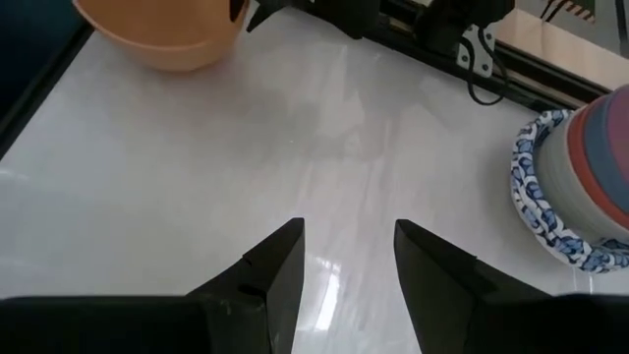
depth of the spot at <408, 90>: 43.8 cm
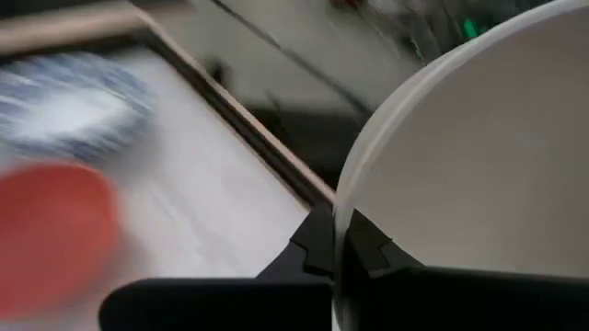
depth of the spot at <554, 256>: 13.7 cm
